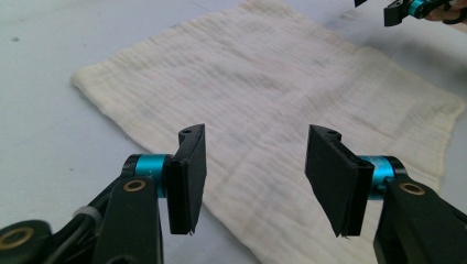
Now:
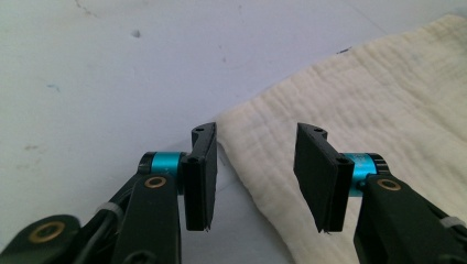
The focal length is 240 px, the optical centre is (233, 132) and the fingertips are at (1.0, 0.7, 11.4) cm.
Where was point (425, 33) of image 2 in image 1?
[239, 8]
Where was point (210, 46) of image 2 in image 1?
[74, 39]
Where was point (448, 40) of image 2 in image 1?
[255, 10]
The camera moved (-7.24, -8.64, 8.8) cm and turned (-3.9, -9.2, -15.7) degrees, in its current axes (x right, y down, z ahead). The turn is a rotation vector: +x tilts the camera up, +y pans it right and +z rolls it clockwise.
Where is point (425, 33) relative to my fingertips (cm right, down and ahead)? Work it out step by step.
In image 1: (239, 8)
Lens distortion: small
With the camera's turn undone = (239, 8) rotated by (3.9, 9.2, 15.7) degrees = (317, -5)
Shift in x = 317 - 425 = -108 px
Pixels from centre = 317 - 233 = 84 px
Depth = (focal length * move right - pixels from centre * move ahead) / shift = (240 * (-7.24) - 84 * 8.8) / (-108) = (-1737.6 - 739.2) / (-108) = -2476.8 / (-108) = 22.9 cm
Right of the camera ~ 18.5 cm
Down from the camera ~ -9.6 cm
From the fingertips = (right, down, depth) - fingertips = (18.5, -9.6, 22.9) - (1.0, 0.7, 11.4) = (17.5, -10.3, 11.5) cm
Would the fingertips close on that exact spot? no
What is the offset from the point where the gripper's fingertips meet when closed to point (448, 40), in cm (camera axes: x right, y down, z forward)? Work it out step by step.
In image 1: (255, 10)
Lens distortion: small
With the camera's turn undone = (255, 10) rotated by (3.9, 9.2, 15.7) degrees = (334, 0)
Shift in x = 334 - 448 = -114 px
Pixels from centre = 334 - 233 = 101 px
Depth = (focal length * move right - pixels from centre * move ahead) / shift = (240 * (-7.24) - 101 * 8.8) / (-114) = (-1737.6 - 888.8) / (-114) = -2626.4 / (-114) = 23.0 cm
Right of the camera ~ 20.8 cm
Down from the camera ~ -9.0 cm
From the fingertips = (right, down, depth) - fingertips = (20.8, -9.0, 23.0) - (1.0, 0.7, 11.4) = (19.8, -9.7, 11.6) cm
Would the fingertips close on that exact spot? no
